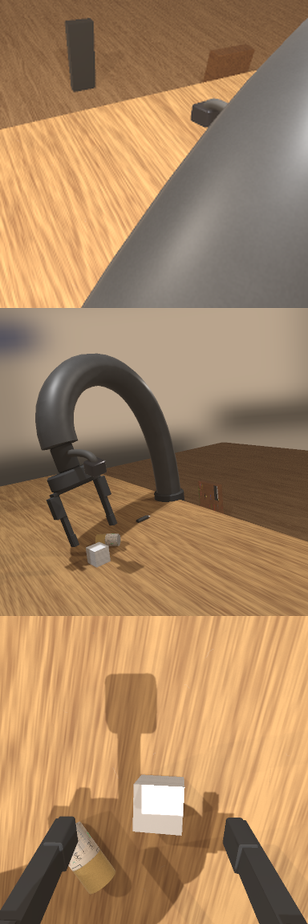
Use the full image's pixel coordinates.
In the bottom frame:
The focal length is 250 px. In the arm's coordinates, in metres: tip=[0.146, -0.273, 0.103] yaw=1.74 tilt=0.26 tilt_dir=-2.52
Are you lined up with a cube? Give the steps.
Cube: at (158, 804)
Going straight down, the gripper lands at: (154, 815)
Gap right in the image ≈ 0.003 m
Gap up in the image ≈ 0.008 m
Image right, in the arm's axes = (cos(yaw), sin(yaw)) = (cos(1.74), sin(1.74)) = (-0.168, 0.986)
Image up, in the arm's axes = (-sin(yaw), cos(yaw)) = (-0.986, -0.168)
Move = gap right × image right + gap up × image up = 0.003 × (-0.168, 0.986) + 0.008 × (-0.986, -0.168) = (-0.008, 0.002) m
New position = tip + move = (0.146, -0.273) + (-0.008, 0.002) = (0.138, -0.271) m
Length of the move = √((-0.008)² + 0.002²) = 0.008 m
Lined up (within 0.02 m)? 0.008 < 0.02, so yes
